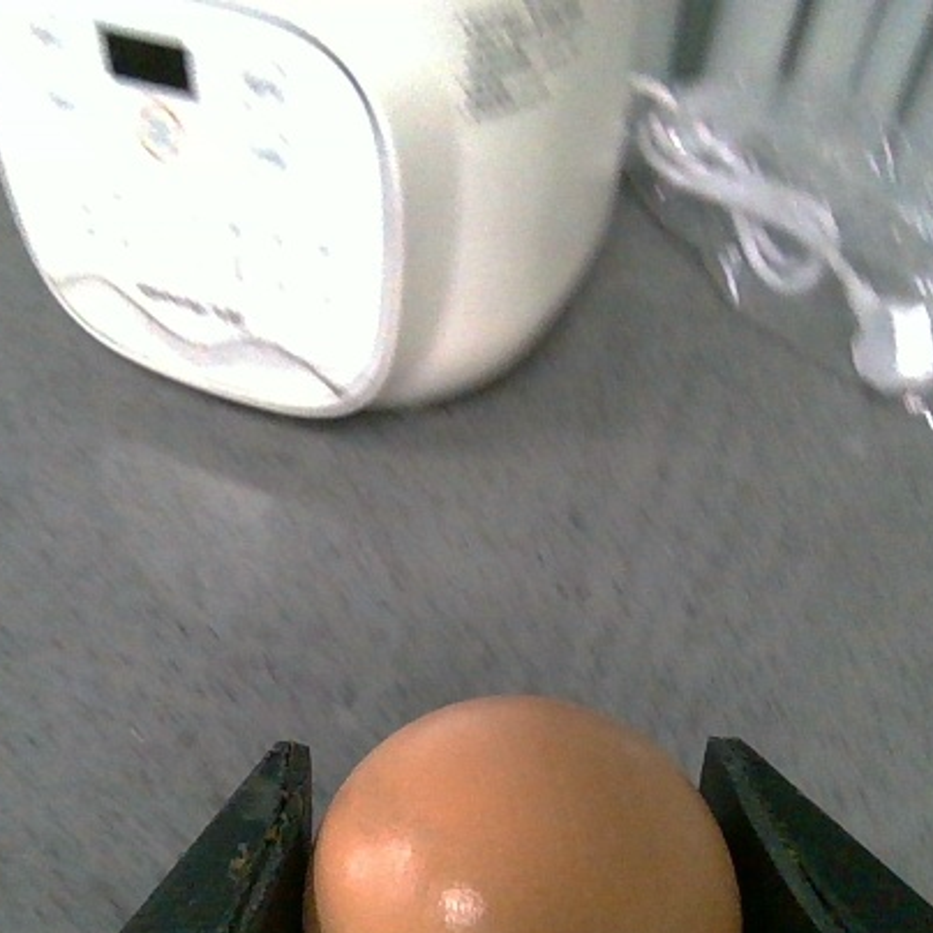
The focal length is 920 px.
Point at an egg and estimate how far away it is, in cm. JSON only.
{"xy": [525, 922], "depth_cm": 7.5}
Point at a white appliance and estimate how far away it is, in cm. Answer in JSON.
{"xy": [308, 206], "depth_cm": 26.3}
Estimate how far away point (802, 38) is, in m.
0.438
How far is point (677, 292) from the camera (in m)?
0.419
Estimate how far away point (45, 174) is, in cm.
30.0
